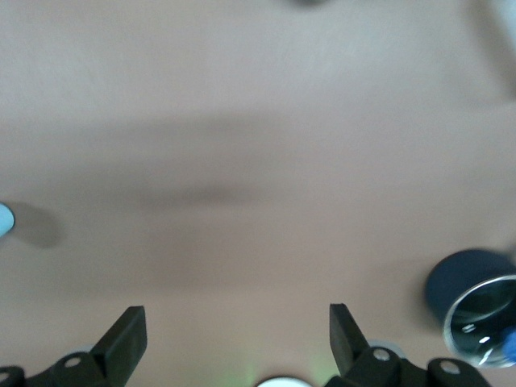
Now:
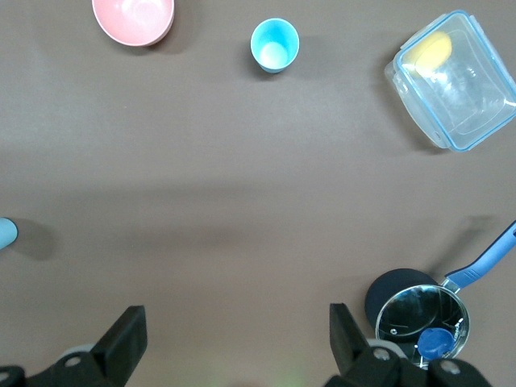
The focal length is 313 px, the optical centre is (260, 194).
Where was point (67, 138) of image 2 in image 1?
[53, 101]
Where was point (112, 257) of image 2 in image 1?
[126, 243]
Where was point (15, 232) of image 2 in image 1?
[12, 218]
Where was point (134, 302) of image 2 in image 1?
[156, 290]
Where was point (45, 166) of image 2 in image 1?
[32, 138]
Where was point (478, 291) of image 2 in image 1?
out of view
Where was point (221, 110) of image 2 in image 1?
[250, 55]
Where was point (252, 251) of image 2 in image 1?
[292, 233]
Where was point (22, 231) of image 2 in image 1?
[18, 217]
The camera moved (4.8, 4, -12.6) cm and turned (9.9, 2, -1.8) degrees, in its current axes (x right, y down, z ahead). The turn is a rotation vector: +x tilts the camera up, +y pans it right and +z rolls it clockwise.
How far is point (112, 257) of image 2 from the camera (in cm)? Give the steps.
In image 1: (126, 243)
Lens distortion: small
Without the rotation = (126, 243) rotated by (-9.9, -2, 1.8) degrees = (104, 297)
Shift in y = 297 − 257 = 40 px
Pixels from centre = 297 − 194 = 103 px
Depth = (focal length × move down − pixels from centre × move ahead) ÷ shift = (313 × 4 − 103 × (-12.6)) ÷ 40 = (1252 − (-1297.8)) ÷ 40 = 2549.8 ÷ 40 = 63.7 cm
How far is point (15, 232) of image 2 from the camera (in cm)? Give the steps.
In image 1: (12, 218)
Lens distortion: small
Without the rotation = (12, 218) rotated by (-9.9, -2, 1.8) degrees = (-15, 267)
Shift in y = 267 − 232 = 35 px
Pixels from centre = 267 − 194 = 73 px
Depth = (focal length × move down − pixels from centre × move ahead) ÷ shift = (313 × 4 − 73 × (-12.6)) ÷ 35 = (1252 − (-919.8)) ÷ 35 = 2171.8 ÷ 35 = 62.1 cm
